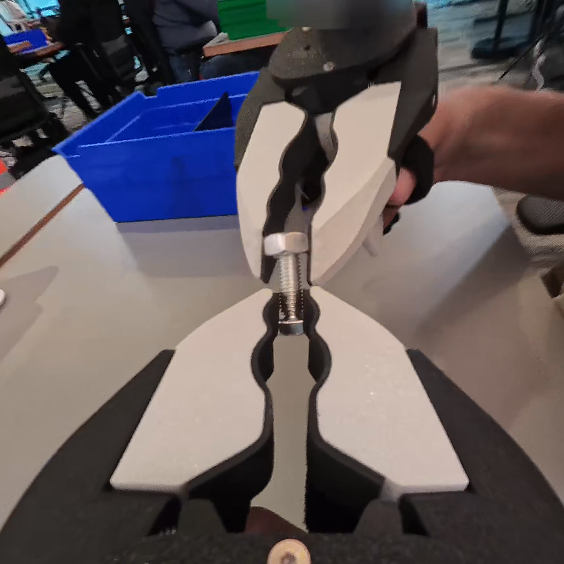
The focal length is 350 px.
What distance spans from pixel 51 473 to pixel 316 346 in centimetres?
6.4

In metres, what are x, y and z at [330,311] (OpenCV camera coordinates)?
(0.016, 0.010, 0.109)

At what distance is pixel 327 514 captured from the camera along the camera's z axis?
0.18m

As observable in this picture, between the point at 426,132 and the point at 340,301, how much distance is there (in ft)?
0.49

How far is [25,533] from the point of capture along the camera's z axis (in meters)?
0.05

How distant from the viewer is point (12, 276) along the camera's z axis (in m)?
0.44

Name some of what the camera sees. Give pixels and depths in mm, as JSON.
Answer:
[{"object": "blue bin", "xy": [156, 169], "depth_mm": 414}, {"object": "hex nut", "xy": [286, 245], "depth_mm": 133}, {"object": "grey table", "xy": [147, 306], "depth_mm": 345}, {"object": "silver bolt", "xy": [287, 277], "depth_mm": 134}]

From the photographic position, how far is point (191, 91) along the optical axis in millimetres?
556

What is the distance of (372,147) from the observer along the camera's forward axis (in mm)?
146

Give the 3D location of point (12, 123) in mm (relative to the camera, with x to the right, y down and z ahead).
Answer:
(-1747, -1009, 2525)

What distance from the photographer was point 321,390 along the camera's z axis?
7.9 centimetres

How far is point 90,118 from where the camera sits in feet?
12.19

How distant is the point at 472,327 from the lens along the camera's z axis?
0.832 ft
